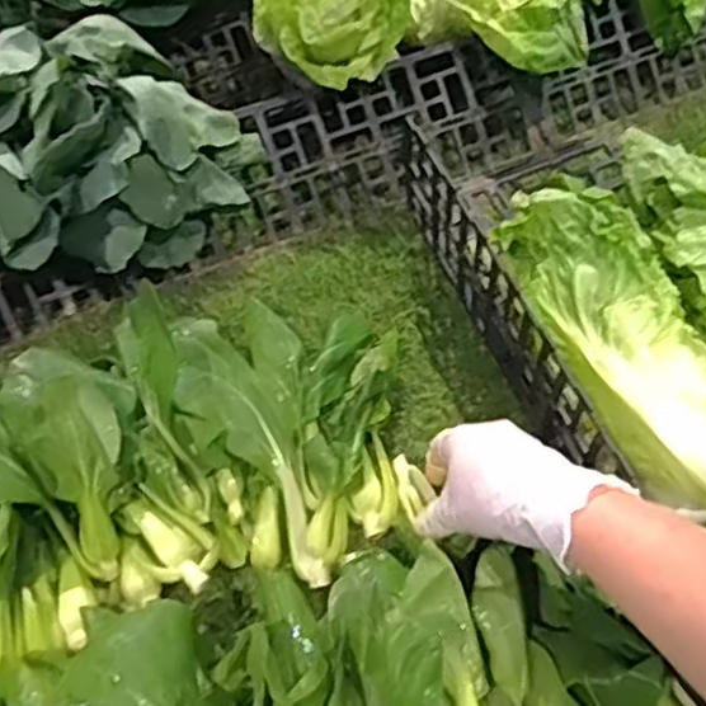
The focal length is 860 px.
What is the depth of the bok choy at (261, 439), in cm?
56.6
